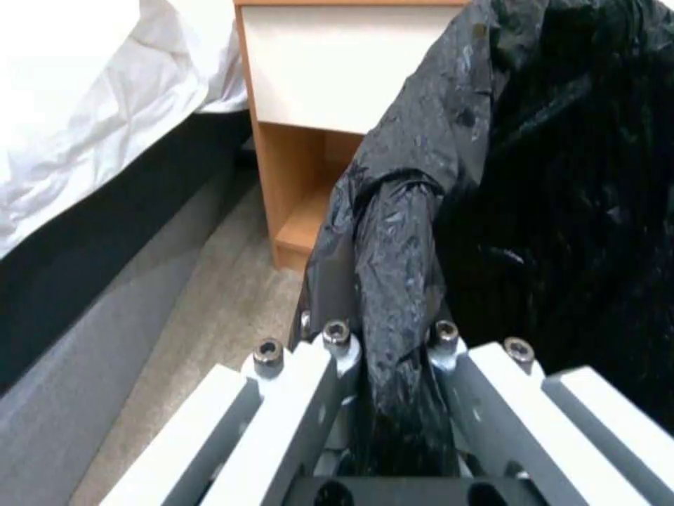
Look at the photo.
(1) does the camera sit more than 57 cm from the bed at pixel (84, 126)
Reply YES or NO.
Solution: NO
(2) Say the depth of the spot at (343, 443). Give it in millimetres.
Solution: 100 mm
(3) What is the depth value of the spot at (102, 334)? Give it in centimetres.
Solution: 52.1 cm
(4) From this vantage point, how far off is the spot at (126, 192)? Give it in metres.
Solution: 0.501 m
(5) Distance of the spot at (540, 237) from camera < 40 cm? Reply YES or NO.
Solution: YES
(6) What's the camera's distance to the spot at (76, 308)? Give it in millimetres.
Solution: 467 mm
